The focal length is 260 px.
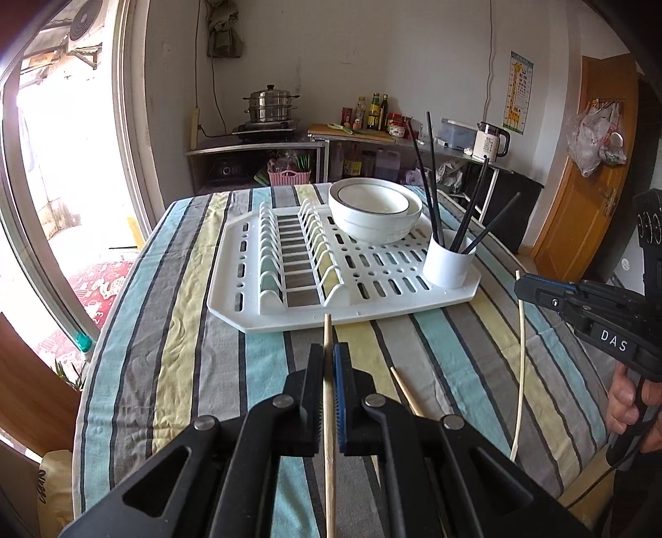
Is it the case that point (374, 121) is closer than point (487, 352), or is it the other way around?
point (487, 352)

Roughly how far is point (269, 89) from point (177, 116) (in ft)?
1.656

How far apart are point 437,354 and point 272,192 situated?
1.631 feet

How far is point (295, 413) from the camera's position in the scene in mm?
76

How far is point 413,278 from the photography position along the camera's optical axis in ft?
1.163

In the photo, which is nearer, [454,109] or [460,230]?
[460,230]

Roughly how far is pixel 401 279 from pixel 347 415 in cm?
29.9

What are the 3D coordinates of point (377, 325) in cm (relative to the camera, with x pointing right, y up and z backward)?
(6.1, -4.9, -29.8)

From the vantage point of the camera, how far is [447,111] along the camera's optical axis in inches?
50.73

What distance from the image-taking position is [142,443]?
0.535ft

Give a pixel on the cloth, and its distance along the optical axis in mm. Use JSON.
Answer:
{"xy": [186, 331], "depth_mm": 273}

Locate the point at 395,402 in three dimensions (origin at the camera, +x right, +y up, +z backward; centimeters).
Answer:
(2.3, -4.0, -7.7)

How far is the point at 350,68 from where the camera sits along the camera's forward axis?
45.65 inches

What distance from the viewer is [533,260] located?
1.725 metres

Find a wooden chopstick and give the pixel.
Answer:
[329,414]

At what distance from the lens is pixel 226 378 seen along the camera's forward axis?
0.773 feet

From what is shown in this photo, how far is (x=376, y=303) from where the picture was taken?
1.027 ft

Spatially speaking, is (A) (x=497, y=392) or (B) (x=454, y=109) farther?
(B) (x=454, y=109)

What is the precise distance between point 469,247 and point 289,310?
24.7 centimetres
